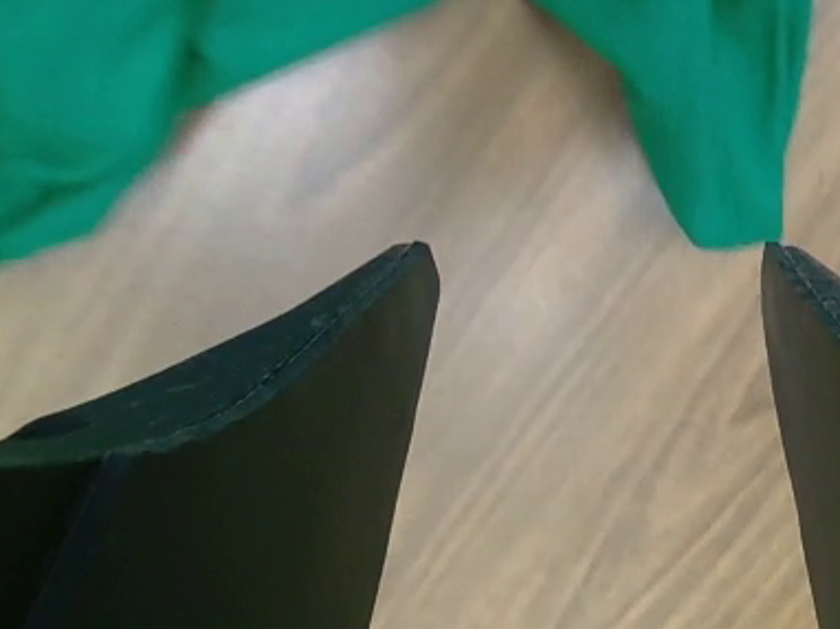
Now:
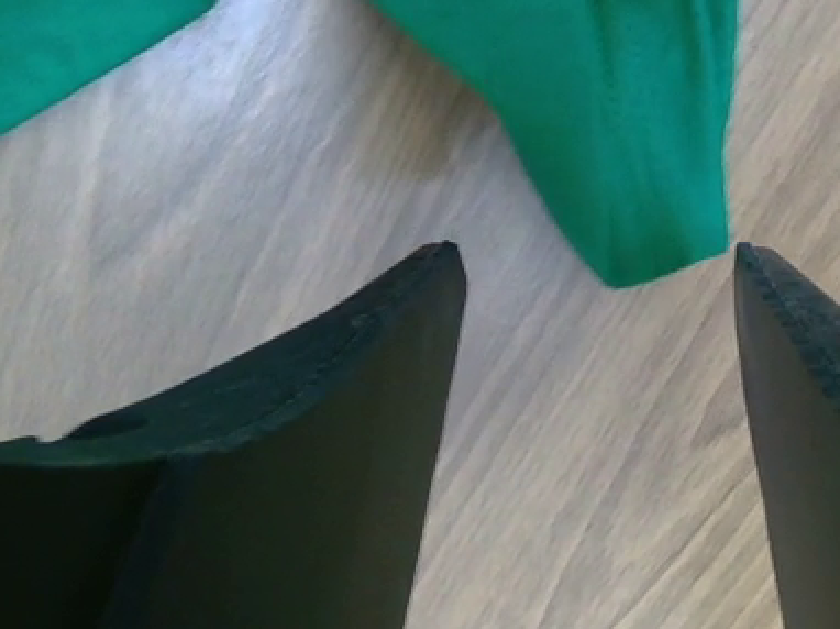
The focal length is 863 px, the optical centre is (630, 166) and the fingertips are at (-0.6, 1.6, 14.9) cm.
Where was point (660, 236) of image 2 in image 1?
[735, 218]
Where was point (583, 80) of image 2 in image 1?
[700, 79]
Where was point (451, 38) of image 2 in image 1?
[610, 37]
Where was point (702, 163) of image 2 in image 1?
[769, 166]
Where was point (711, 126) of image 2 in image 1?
[778, 136]
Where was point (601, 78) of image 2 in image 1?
[710, 81]
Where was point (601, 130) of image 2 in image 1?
[707, 117]
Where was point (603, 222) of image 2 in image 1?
[696, 196]
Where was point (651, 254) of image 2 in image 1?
[728, 230]
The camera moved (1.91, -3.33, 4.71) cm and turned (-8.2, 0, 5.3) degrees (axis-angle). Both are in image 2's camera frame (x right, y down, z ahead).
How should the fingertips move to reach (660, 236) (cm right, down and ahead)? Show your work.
In image 1: (735, 218)
Lens distortion: small
Without the rotation = (735, 218) rotated by (8.2, 0, -5.3) degrees = (734, 84)
Parallax in y = 84 − 236 = -152 px
Pixels from centre = 84 − 166 = -82 px
Depth = (focal length × move down − pixels from centre × move ahead) / parallax = (863 × (-3.33) − (-82) × 4.71) / (-152) = (-2873.79 − (-386.22)) / (-152) = -2487.57 / (-152) = 16.4 cm
Right of the camera = (x − centre x) × depth / focal length = (660 − 630) × 16.4 / 863 = 0.6 cm
Down from the camera = (y − centre y) × depth / focal length = (236 − 166) × 16.4 / 863 = 1.3 cm
From the fingertips = (right, down, depth) − fingertips = (0.6, 1.3, 16.4) − (-0.6, 1.6, 14.9) = (1.2, -0.3, 1.5) cm
Between the fingers? maybe
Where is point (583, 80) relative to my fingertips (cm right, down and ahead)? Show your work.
In image 1: (700, 79)
Lens distortion: small
Without the rotation = (700, 79) rotated by (8.2, 0, -5.3) degrees = (687, -55)
Parallax in y = -55 − 80 = -135 px
Pixels from centre = -55 − 166 = -221 px
Depth = (focal length × move down − pixels from centre × move ahead) / parallax = (863 × (-3.33) − (-221) × 4.71) / (-135) = (-2873.79 − (-1040.91)) / (-135) = -1832.88 / (-135) = 13.6 cm
Right of the camera = (x − centre x) × depth / focal length = (583 − 630) × 13.6 / 863 = -0.7 cm
Down from the camera = (y − centre y) × depth / focal length = (80 − 166) × 13.6 / 863 = -1.4 cm
From the fingertips = (right, down, depth) − fingertips = (-0.7, -1.4, 13.6) − (-0.6, 1.6, 14.9) = (-0.1, -3.0, -1.3) cm
Between the fingers? no
